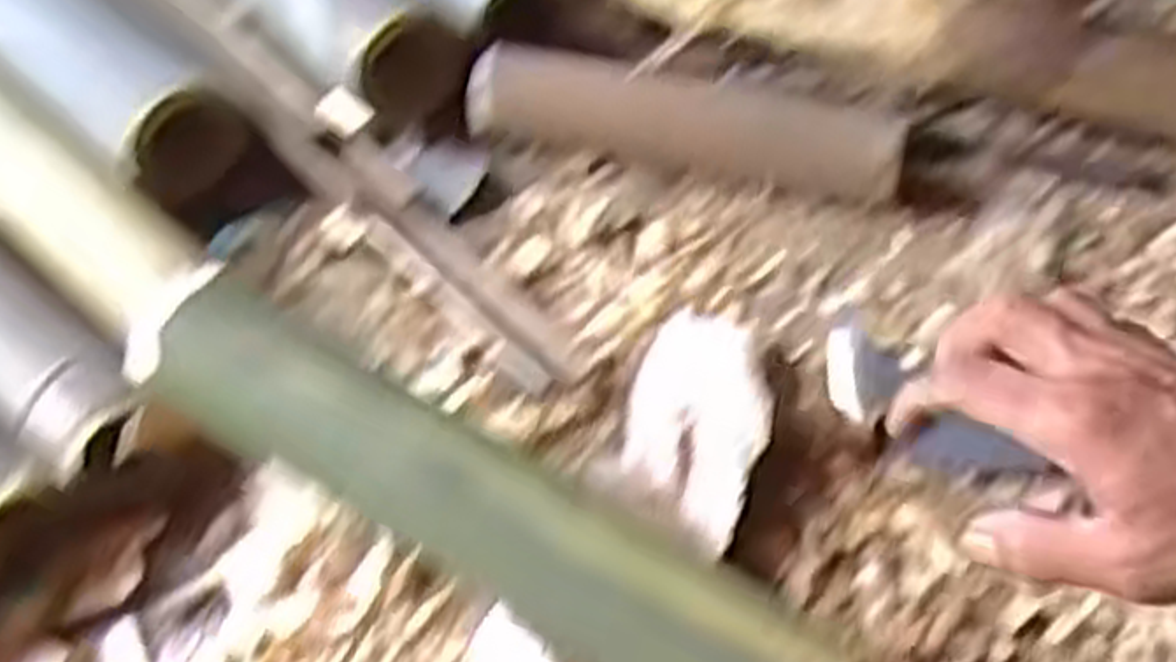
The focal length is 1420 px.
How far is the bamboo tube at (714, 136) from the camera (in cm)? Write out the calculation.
Edge pixels: (468, 87), (902, 158)
Actual span ≈ 24.2 cm
Span in pixels = √((902 - 468)² + (158 - 87)²) = 440 px
Distance from the camera = focal length × actual span / span in pixels = 1420 × 24.2 / 440 = 78.1 cm
